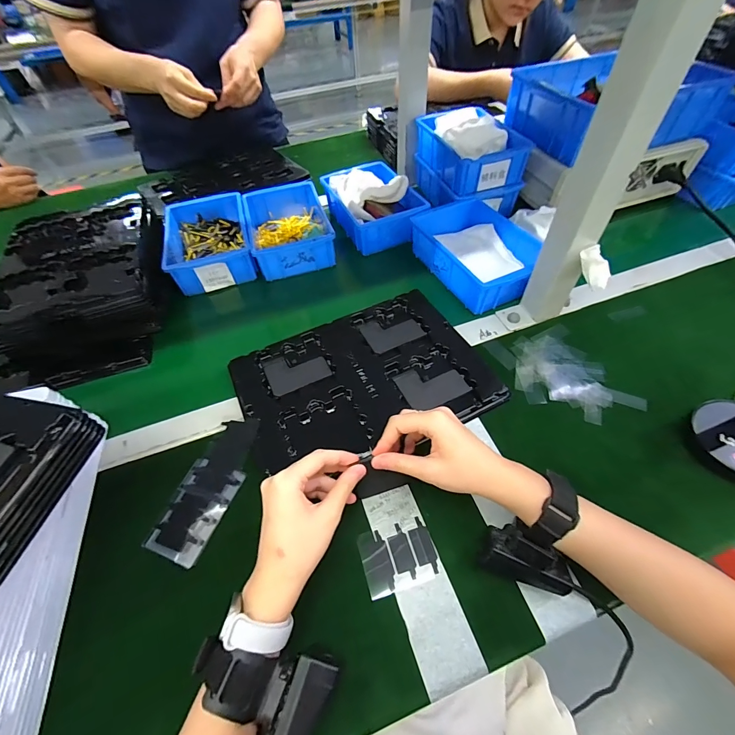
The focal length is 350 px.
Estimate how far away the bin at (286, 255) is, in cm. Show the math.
Endpoints: (281, 186), (300, 275)
True size ~ 16.5 cm
Size in the image = sqrt((300 - 281)**2 + (275 - 186)**2) = 91 px
Depth = focal length * true size / size in the image = 350 * 16.5 / 91 = 63.5 cm
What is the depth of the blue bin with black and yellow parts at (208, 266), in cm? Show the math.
Endpoints: (196, 199), (216, 291)
True size ~ 16.9 cm
Size in the image = sqrt((216 - 196)**2 + (291 - 199)**2) = 94 px
Depth = focal length * true size / size in the image = 350 * 16.9 / 94 = 62.9 cm
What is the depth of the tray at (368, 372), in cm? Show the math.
Endpoints: (254, 451), (495, 373)
True size ~ 32.7 cm
Size in the image = sqrt((495 - 254)**2 + (451 - 373)**2) = 253 px
Depth = focal length * true size / size in the image = 350 * 32.7 / 253 = 45.2 cm
